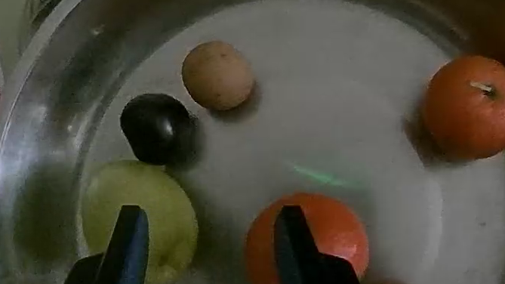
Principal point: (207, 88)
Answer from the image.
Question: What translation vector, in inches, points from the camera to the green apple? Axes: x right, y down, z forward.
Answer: (-0.5, 1.5, 6.1)

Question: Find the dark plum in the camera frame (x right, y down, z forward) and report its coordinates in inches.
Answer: (-0.7, 0.4, 6.6)

